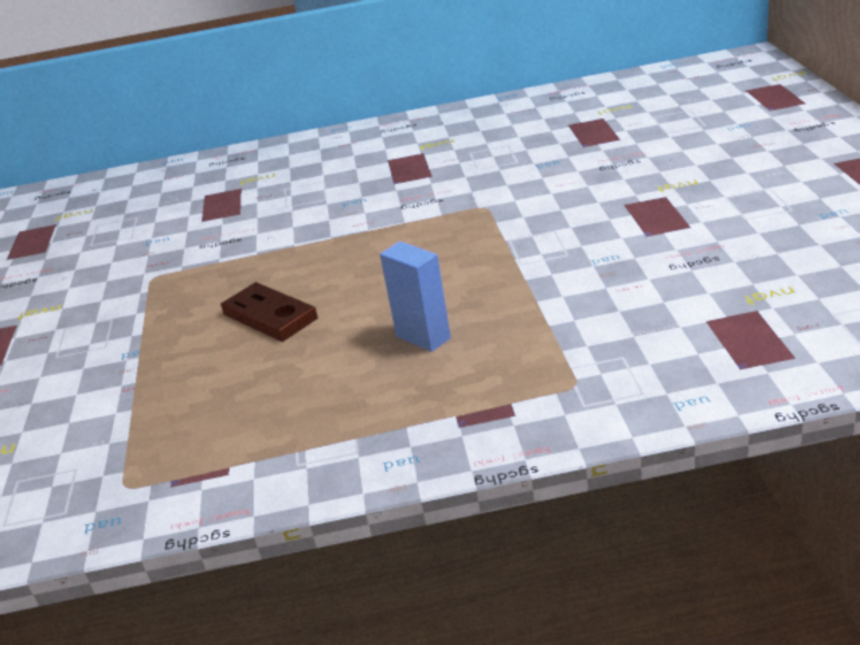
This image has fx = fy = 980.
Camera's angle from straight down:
56 deg
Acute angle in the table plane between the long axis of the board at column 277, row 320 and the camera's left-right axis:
42 deg
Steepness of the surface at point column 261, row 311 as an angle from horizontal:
0 deg
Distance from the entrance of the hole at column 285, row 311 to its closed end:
9 mm
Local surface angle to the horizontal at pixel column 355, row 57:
90 deg
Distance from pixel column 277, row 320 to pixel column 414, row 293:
171 mm
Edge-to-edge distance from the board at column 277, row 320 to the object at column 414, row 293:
99 mm
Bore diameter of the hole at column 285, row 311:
23 mm
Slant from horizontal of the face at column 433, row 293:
90 deg
